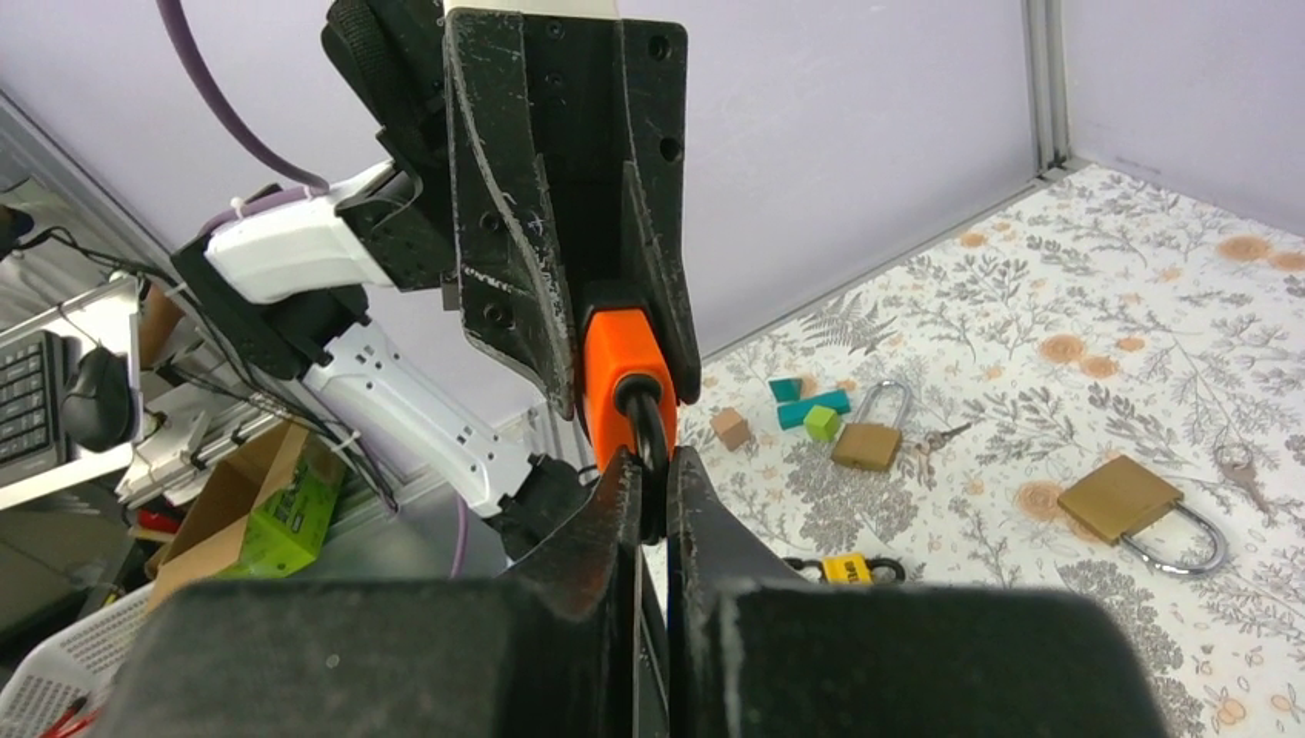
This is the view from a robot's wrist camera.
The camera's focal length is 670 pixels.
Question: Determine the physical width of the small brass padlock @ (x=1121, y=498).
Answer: 5.9 cm

